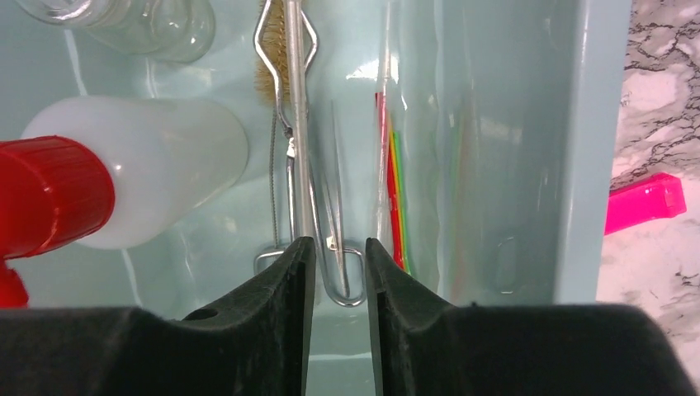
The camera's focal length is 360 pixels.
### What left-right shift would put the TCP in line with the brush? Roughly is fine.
4 cm to the left

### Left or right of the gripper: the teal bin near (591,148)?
right

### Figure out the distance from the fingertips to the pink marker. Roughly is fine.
20 cm

